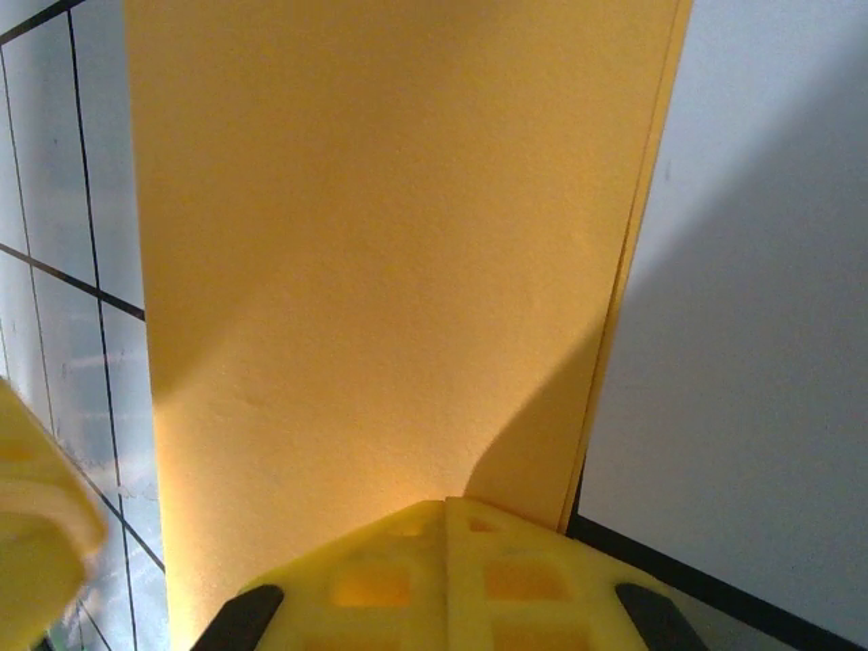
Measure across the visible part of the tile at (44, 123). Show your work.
Real size ≈ 9.4 cm
Edges: (35, 30), (60, 269)
Apparent size = sqrt((60 - 35)^2 + (269 - 30)^2) = 240 px
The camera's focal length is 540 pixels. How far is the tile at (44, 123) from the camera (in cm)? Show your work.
Distance = focal length * real size / apparent size = 540 * 9.4 / 240 = 21.1 cm
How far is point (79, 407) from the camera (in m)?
0.250
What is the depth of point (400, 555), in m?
0.071
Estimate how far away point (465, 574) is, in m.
0.066
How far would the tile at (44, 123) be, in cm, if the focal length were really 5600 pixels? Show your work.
Distance = focal length * real size / apparent size = 5600 * 9.4 / 240 = 219.3 cm
